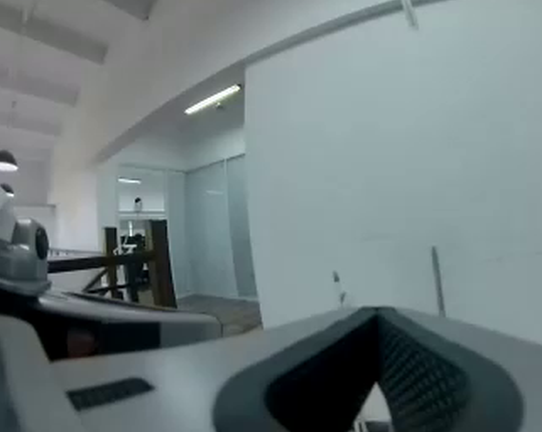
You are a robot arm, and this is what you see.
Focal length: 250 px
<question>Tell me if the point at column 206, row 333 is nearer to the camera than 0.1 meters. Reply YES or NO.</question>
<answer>NO</answer>
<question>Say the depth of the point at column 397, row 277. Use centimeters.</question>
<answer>93.6</answer>
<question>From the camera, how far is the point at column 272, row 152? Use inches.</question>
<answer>52.0</answer>
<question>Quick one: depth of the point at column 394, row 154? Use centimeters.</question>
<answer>91.5</answer>
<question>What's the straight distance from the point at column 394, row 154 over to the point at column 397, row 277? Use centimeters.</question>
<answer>51.0</answer>
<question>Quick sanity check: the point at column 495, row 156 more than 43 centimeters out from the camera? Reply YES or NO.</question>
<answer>YES</answer>
